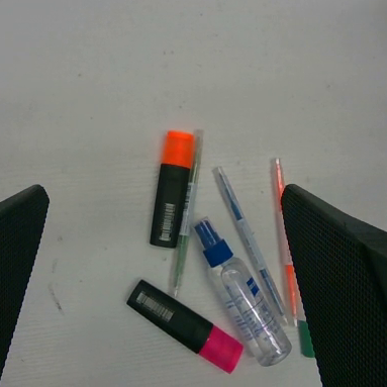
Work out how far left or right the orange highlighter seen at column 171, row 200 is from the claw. Centering the tool tip on the orange highlighter seen at column 171, row 200 calls for a sideways translation of 1 mm right.
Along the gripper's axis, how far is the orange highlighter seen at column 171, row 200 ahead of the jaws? Looking down the gripper's axis, the fingertips are behind the orange highlighter seen at column 171, row 200 by 114 mm.
